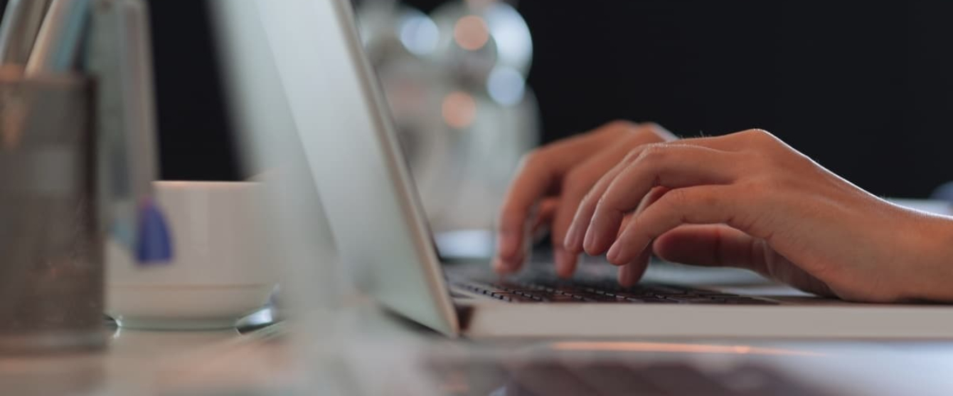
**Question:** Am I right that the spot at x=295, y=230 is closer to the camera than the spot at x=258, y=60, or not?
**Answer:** Yes.

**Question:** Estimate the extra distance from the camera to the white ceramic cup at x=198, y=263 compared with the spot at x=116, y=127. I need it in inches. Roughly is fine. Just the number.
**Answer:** 5

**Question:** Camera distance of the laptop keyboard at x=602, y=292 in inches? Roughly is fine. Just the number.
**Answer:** 33

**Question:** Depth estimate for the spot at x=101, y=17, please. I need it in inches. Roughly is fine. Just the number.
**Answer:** 26

